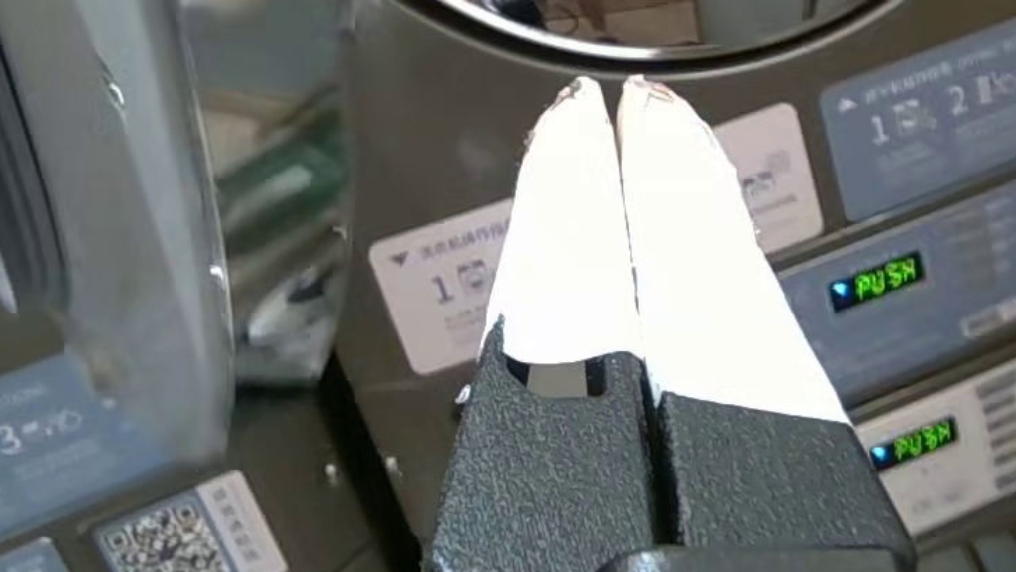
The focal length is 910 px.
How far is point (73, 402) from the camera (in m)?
0.57
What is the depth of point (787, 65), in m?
0.60
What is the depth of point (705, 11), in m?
0.58
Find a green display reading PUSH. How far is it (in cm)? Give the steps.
Pixel: (897, 273)
Edge pixels: (830, 299), (922, 265)
Size in the image = sqrt((922 - 830)^2 + (299 - 265)^2) = 98 px
Actual size ≈ 7.3 cm
Distance = focal length * actual size / size in the image = 910 * 7.3 / 98 = 67.8 cm
